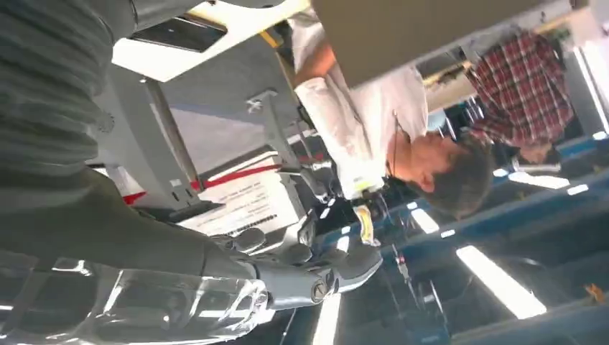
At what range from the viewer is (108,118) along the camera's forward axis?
4.225ft

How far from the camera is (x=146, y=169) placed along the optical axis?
1.274 m
